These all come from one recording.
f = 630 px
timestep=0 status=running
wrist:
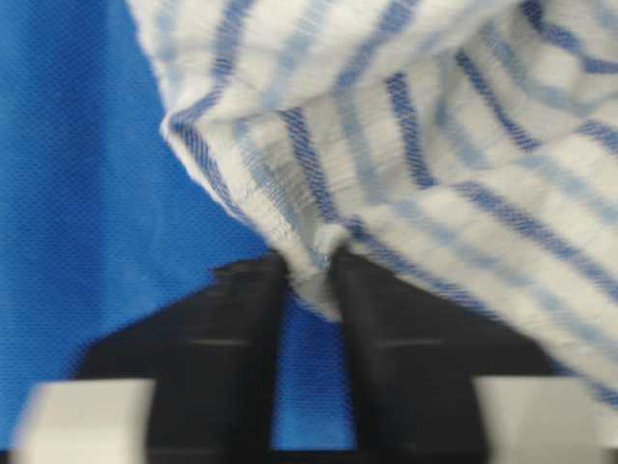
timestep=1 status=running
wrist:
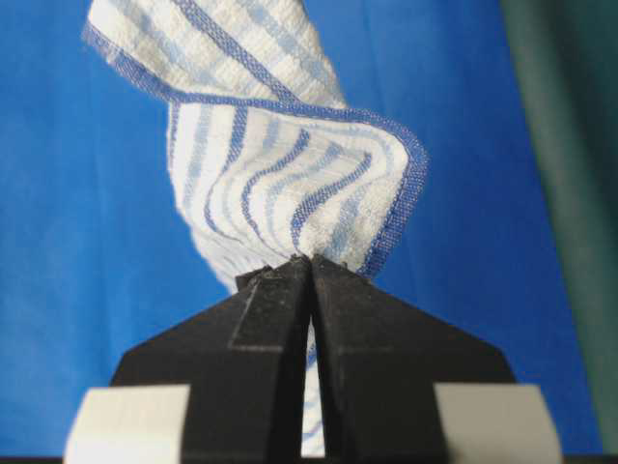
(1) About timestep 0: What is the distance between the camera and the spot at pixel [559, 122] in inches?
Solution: ~6.7 inches
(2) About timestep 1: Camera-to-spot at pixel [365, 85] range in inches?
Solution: ~23.2 inches
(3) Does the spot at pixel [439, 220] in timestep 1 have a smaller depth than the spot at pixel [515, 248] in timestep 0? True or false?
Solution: false
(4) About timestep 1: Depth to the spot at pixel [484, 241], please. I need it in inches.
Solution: ~22.8 inches
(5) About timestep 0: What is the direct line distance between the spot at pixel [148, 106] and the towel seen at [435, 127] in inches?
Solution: ~2.9 inches
